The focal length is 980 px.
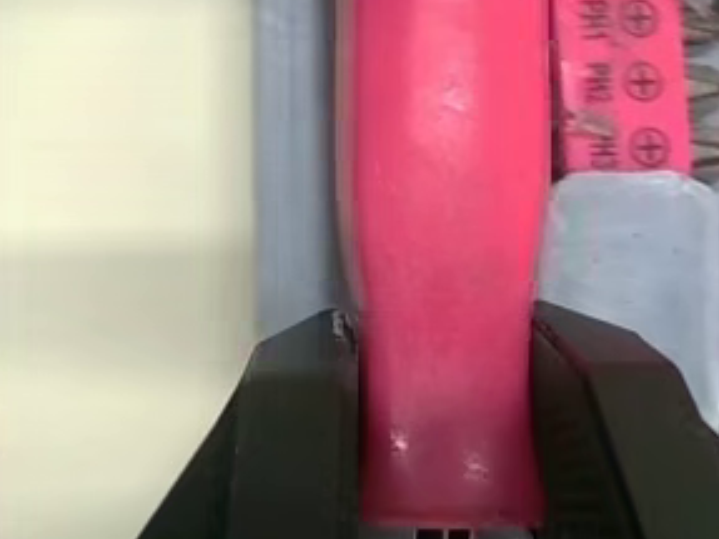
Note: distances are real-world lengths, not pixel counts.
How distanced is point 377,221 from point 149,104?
0.176 feet

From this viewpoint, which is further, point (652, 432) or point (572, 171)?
point (572, 171)

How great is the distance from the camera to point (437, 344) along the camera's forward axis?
0.087 m

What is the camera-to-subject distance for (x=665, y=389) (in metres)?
0.077

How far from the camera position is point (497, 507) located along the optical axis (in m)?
0.085

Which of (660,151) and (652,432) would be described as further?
(660,151)

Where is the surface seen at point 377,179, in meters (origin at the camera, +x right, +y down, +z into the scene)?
(0.002, -0.008, 0.090)

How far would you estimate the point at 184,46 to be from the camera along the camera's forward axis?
0.430 feet

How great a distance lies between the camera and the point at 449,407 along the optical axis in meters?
0.086

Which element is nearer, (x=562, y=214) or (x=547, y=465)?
(x=547, y=465)

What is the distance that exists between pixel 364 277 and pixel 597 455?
0.028 metres

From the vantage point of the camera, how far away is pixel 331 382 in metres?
0.080

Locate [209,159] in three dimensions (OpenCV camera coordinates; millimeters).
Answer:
(-20, -15, 130)

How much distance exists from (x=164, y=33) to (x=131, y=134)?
0.047 feet

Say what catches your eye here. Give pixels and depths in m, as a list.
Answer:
- bit rack (622, 18): 0.114 m
- screwdriver (437, 91): 0.090 m

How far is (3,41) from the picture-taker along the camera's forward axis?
0.425ft

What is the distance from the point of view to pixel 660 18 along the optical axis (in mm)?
115
